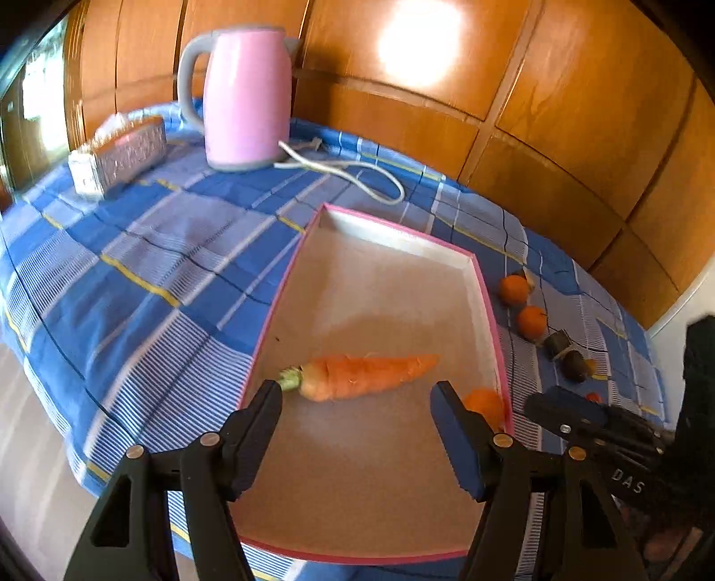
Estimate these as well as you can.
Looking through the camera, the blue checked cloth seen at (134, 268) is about 21 cm away.
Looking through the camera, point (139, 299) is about 19 cm away.
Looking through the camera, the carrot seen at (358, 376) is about 17 cm away.
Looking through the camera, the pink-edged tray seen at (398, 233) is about 29 cm away.
